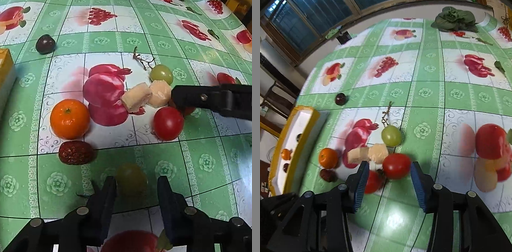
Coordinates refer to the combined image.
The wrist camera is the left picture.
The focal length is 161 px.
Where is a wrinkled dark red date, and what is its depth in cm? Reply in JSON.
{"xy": [74, 152], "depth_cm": 12.1}
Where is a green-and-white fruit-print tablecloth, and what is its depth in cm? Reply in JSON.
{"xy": [206, 161], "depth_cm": 16.3}
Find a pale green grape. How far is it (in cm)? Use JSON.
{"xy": [131, 178], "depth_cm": 11.7}
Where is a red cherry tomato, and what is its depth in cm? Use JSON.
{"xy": [168, 123], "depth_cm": 14.2}
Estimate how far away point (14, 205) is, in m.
0.104
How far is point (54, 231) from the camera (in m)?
0.062
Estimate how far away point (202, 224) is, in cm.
6.5
